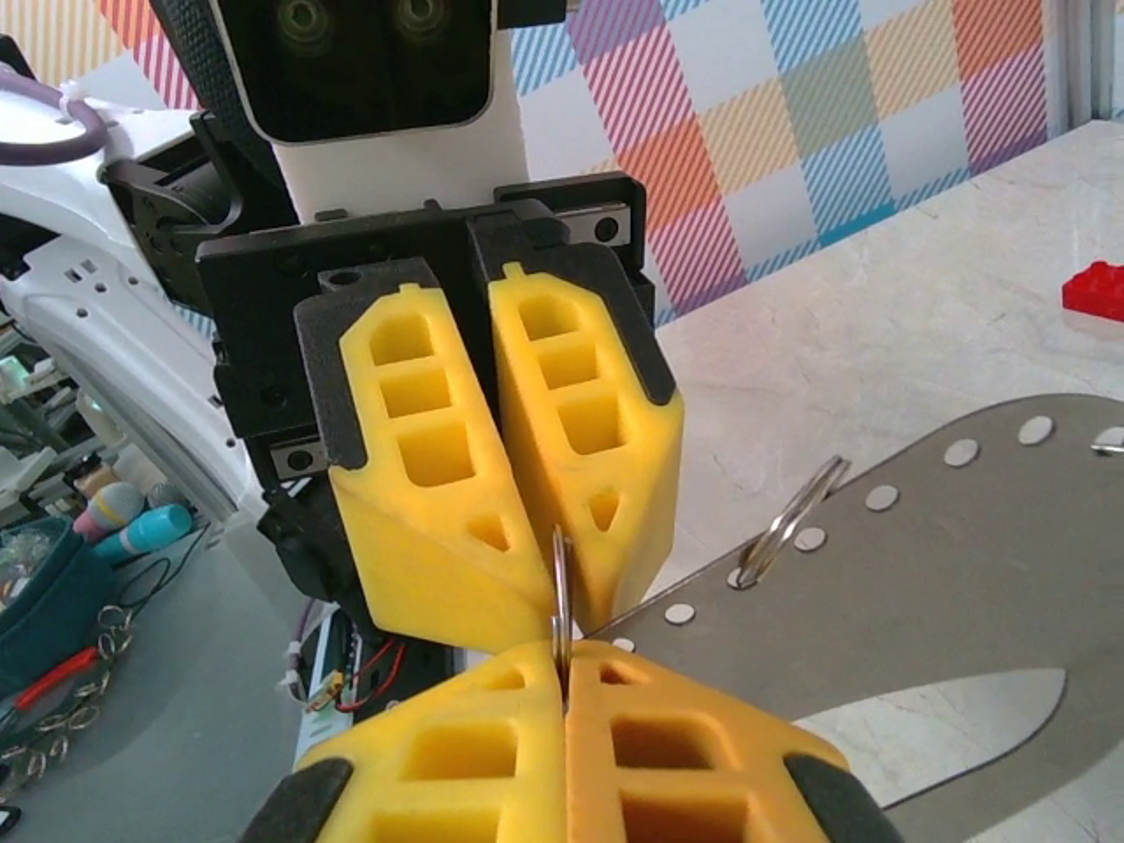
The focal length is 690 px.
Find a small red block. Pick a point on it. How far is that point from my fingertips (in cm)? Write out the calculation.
Where the fingertips would meet: at (564, 684), depth ~ 9.3 cm
Small red block: at (1095, 290), depth ~ 45.3 cm
Ahead = object depth - fingertip depth = 45.3 - 9.3 = 36.0 cm
Right of the fingertips ~ 35.7 cm
Down from the fingertips ~ -12.3 cm
Total distance = sqrt(ahead**2 + right**2 + down**2) = sqrt(36.0**2 + 35.7**2 + (-12.3)**2) = 52.2 cm
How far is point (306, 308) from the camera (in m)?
0.119
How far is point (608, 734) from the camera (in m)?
0.068
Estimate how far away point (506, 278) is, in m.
0.126
